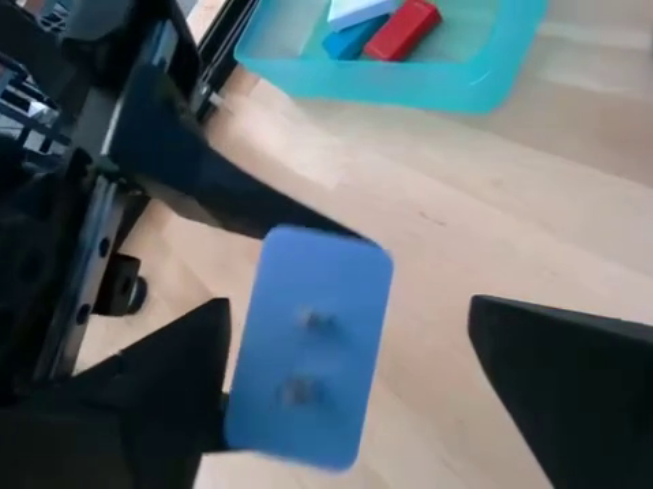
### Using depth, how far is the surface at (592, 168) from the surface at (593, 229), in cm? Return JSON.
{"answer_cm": 4.0}

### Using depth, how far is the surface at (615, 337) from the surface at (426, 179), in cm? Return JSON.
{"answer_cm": 27.4}

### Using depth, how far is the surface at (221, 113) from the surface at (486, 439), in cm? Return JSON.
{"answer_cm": 43.3}

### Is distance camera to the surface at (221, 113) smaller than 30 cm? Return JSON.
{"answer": false}

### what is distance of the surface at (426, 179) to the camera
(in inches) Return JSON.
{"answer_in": 13.3}

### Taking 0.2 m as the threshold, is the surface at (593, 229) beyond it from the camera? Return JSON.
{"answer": true}

